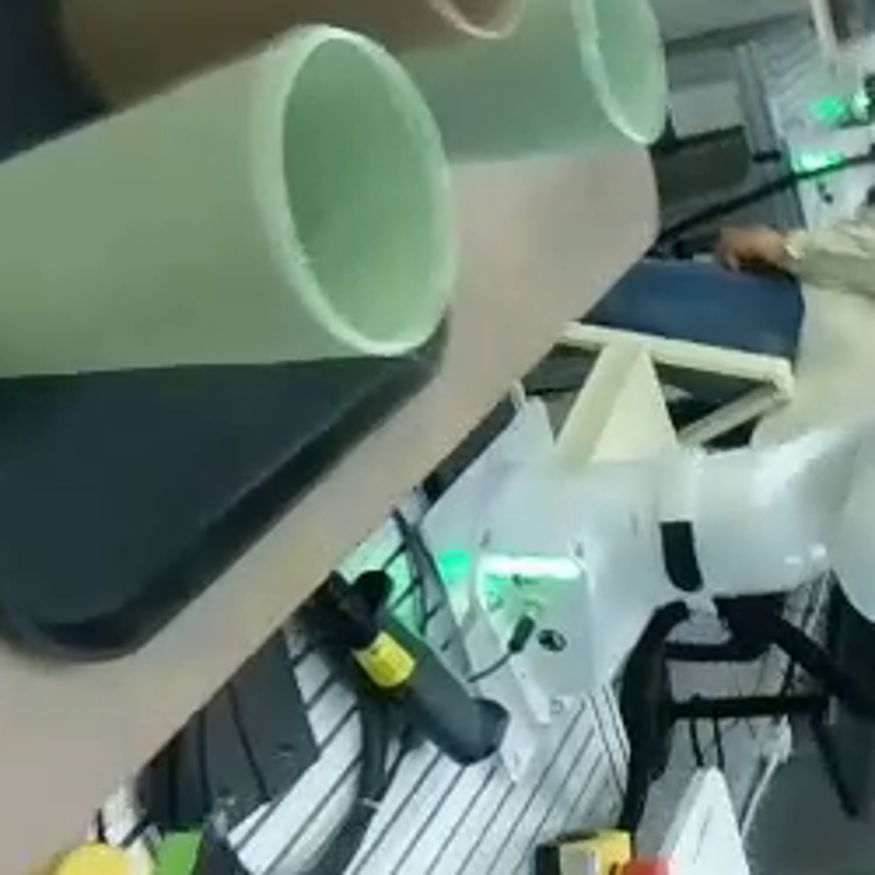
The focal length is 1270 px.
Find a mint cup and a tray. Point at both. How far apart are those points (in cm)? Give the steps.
Mint cup: pixel (253, 215), depth: about 29.0 cm
Tray: pixel (92, 495), depth: about 41.4 cm
Offset across the image: about 12.6 cm
Depth offset = 41.4 - 29.0 = 12.4 cm
Total distance = sqrt(offset across the image^2 + depth offset^2) = sqrt(12.6^2 + 12.4^2) = 17.7 cm
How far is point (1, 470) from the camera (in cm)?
37.4
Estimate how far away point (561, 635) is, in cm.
96.8
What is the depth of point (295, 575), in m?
0.532
